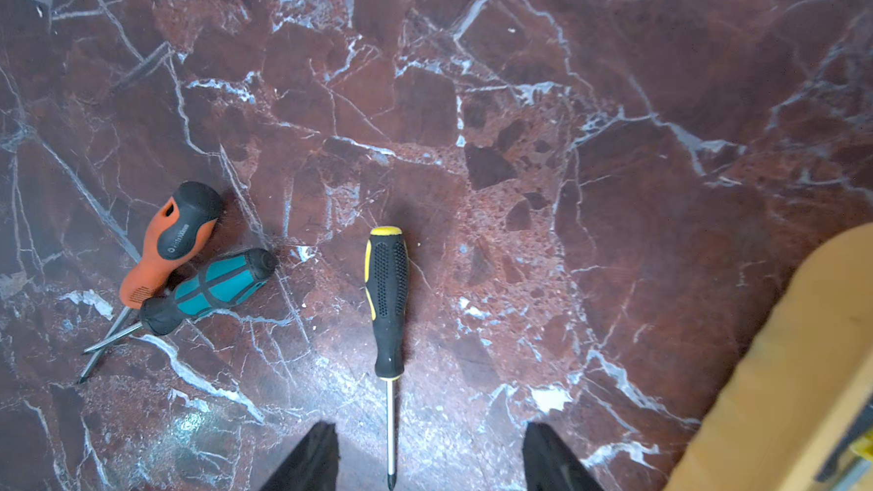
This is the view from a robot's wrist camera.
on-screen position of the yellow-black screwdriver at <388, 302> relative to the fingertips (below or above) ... Above.
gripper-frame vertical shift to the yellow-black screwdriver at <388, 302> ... 21 millimeters down.
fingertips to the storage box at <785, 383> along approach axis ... 35 millimeters.
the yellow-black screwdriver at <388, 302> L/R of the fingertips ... Left.
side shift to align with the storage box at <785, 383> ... 143 millimeters right.
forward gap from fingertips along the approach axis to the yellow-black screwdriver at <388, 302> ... 89 millimeters.
